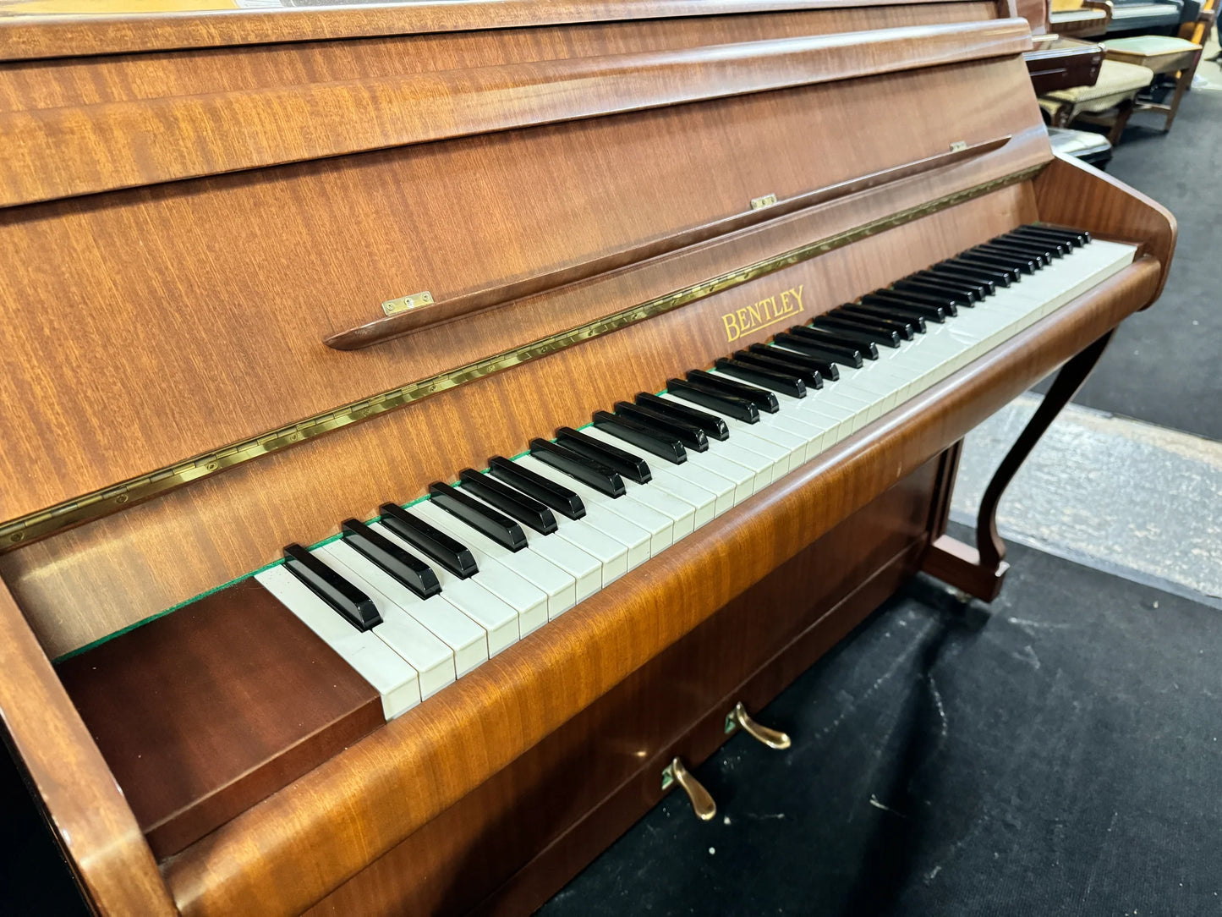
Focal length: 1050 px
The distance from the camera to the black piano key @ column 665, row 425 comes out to 0.86 m.
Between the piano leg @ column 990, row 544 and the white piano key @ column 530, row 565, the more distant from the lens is the piano leg.
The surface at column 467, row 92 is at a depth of 0.79 m.
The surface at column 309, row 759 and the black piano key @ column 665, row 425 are 0.40 m apart.
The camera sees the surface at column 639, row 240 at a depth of 0.92 m.
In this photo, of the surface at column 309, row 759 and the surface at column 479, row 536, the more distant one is the surface at column 479, row 536.
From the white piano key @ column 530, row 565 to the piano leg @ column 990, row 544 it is 1.01 m.
